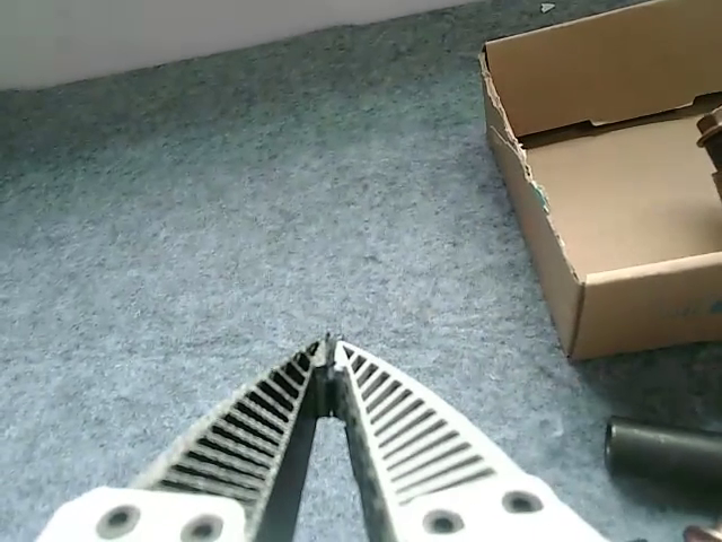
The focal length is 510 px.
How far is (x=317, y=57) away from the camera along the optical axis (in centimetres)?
40.0

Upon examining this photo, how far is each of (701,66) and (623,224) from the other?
0.10m

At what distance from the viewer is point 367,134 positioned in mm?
323

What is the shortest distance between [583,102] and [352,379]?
0.716ft

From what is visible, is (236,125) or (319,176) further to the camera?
(236,125)

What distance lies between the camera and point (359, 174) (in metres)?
0.30

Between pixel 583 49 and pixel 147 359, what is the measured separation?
0.863 ft

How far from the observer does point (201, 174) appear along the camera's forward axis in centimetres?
34.0

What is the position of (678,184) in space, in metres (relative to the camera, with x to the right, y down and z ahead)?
(0.147, -0.040, 0.237)

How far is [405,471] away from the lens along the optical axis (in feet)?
0.29

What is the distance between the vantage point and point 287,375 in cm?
11.5

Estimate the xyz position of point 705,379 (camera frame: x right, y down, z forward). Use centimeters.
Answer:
(12.4, 3.9, 18.3)

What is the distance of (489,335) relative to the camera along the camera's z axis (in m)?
0.21

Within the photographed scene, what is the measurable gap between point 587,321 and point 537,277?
5.4cm

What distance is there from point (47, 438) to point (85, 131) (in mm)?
275

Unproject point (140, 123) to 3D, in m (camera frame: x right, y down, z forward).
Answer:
(-0.174, -0.116, 0.403)

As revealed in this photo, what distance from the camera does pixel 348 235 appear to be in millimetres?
271

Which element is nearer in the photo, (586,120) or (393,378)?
(393,378)

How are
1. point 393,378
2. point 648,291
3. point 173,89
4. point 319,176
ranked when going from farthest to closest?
point 173,89 → point 319,176 → point 648,291 → point 393,378

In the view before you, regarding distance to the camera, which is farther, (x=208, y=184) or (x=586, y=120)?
(x=208, y=184)

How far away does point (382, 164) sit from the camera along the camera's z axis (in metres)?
0.30

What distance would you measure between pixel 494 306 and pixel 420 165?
106 mm

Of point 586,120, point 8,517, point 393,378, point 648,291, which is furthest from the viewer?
point 586,120
